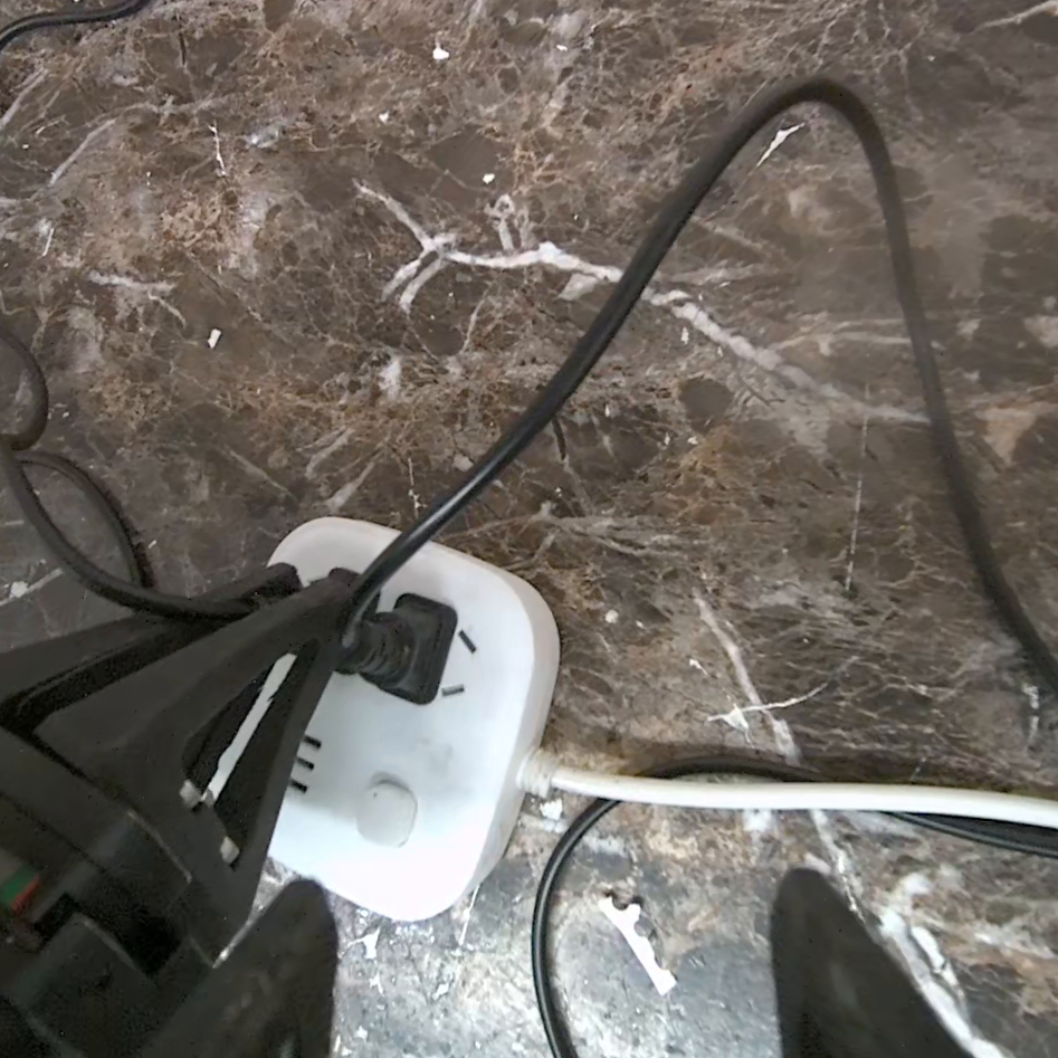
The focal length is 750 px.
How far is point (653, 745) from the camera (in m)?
0.227
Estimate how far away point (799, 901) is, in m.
0.095
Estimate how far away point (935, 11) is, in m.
0.238
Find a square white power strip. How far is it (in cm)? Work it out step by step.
Location: (399, 815)
Endpoints: (359, 904), (494, 566)
Span in pixels = sqrt((494 - 359)^2 + (904 - 566)^2) = 364 px
Physical span: about 10.0 cm
Distance = focal length * physical span / span in pixels = 750 * 10.0 / 364 = 20.6 cm
